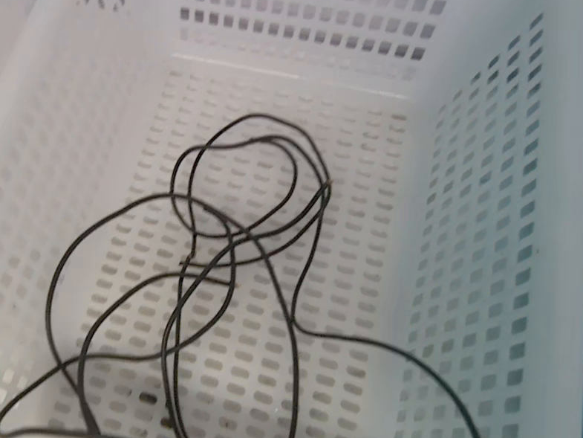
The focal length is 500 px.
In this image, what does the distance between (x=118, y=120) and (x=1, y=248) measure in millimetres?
132

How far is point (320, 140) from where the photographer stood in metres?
0.368

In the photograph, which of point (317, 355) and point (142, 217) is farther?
point (142, 217)

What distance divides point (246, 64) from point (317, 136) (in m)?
0.073

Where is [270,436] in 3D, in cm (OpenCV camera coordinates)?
(-1.2, 11.3, 27.3)

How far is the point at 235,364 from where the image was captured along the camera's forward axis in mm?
287

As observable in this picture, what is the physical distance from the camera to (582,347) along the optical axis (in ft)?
0.708

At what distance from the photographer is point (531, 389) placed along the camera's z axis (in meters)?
0.214

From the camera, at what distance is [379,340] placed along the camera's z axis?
0.310 m

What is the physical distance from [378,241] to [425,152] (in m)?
0.066

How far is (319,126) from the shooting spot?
0.373 metres

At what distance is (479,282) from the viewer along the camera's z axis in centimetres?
26.9

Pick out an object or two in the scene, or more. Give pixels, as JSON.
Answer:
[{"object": "black cable", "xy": [228, 238]}]

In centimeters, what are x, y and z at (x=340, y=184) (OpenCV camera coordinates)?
(2.8, -1.9, 35.4)

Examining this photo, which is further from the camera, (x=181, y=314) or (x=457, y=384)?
(x=181, y=314)

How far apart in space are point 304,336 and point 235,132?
0.141m

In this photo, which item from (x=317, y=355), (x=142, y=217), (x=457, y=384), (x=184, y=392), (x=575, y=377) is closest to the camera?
(x=575, y=377)

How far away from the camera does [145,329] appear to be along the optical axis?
0.946 feet
